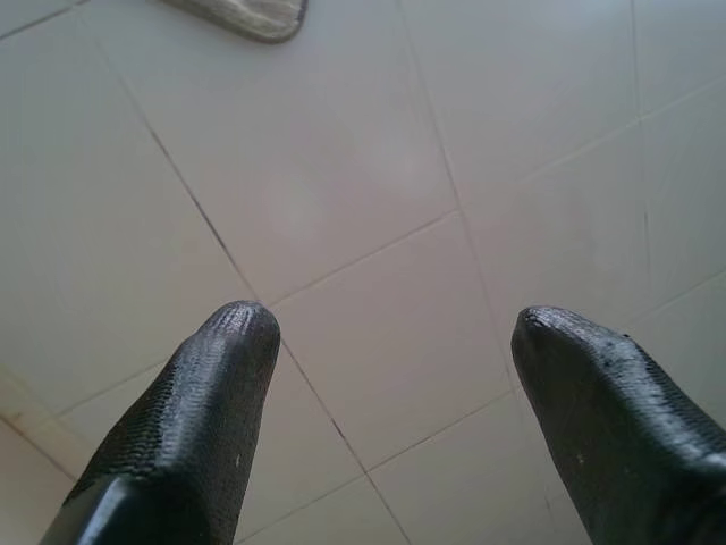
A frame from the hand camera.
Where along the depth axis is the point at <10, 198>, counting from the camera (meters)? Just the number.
0.31
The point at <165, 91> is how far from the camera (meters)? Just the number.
0.31
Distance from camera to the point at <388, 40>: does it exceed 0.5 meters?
No
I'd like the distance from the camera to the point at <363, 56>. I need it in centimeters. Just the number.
34
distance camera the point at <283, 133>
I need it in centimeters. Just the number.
34
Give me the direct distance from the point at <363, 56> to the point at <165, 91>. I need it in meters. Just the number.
0.14
